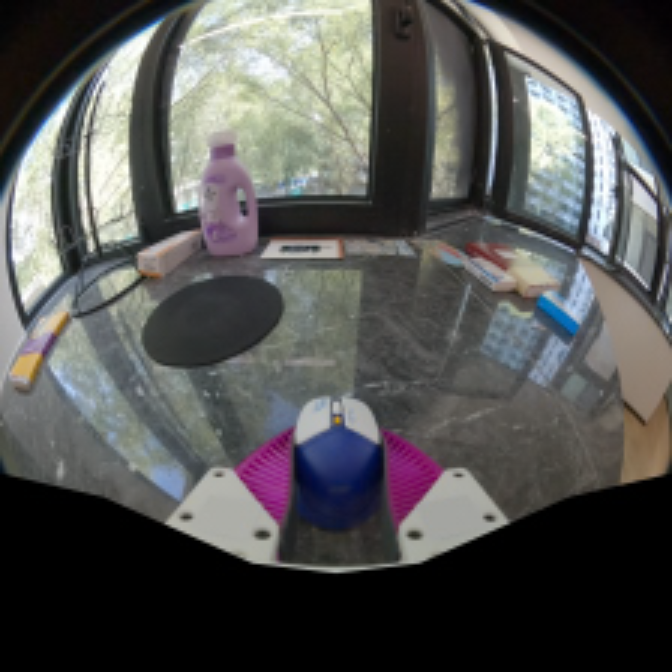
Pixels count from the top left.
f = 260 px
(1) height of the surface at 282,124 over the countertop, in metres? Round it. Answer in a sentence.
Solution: It's 0.29 m up.
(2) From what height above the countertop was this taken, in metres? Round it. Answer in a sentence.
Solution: It's 0.19 m up.
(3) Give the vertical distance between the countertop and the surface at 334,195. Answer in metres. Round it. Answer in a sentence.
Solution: Its height is 0.09 m.
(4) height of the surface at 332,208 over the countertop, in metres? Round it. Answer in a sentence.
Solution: It's 0.07 m up.
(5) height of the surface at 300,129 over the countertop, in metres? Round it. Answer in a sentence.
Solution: Its height is 0.27 m.
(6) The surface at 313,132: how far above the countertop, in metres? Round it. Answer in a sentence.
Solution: Its height is 0.26 m.
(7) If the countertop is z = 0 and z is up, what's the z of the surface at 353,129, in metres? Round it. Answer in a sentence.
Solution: It's 0.27 m up.
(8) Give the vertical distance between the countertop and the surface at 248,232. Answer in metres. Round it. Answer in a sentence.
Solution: It's 0.05 m up.
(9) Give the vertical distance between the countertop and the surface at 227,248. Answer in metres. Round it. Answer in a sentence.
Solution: Its height is 0.02 m.
